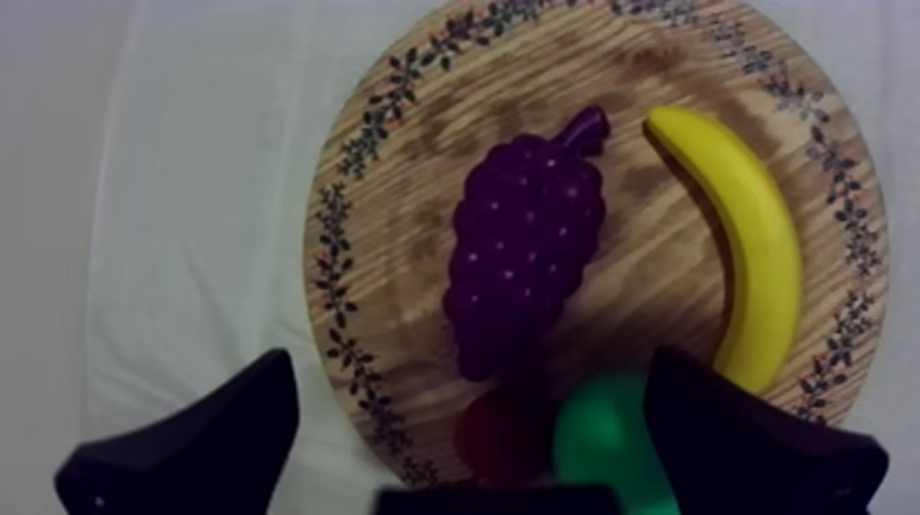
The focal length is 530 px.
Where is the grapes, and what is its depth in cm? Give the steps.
Pixel: (527, 254)
Opposite edges: (454, 234), (594, 251)
Span in the image = √((594 − 454)² + (251 − 234)²) = 141 px
Physical span ≈ 6.5 cm
Distance from the camera = focal length × physical span ÷ span in the image = 530 × 6.5 ÷ 141 = 24.4 cm
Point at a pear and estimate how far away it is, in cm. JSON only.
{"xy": [604, 430], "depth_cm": 21.2}
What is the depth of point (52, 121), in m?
0.33
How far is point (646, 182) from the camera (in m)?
0.26
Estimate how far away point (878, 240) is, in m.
0.21
